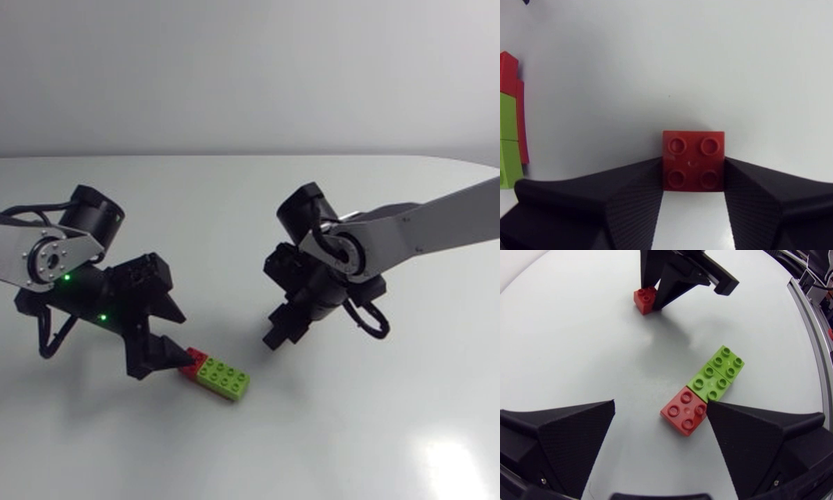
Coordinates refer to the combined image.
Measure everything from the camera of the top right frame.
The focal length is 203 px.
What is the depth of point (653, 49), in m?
0.13
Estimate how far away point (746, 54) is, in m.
0.14
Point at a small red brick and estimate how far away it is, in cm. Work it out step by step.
Position in the image: (693, 150)
Opposite edges: (693, 130), (693, 191)
Span in the image = 191 - 130 = 61 px
True span ≈ 3.2 cm
Depth = focal length * true span / span in the image = 203 * 3.2 / 61 = 10.6 cm
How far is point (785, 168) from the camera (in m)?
0.12
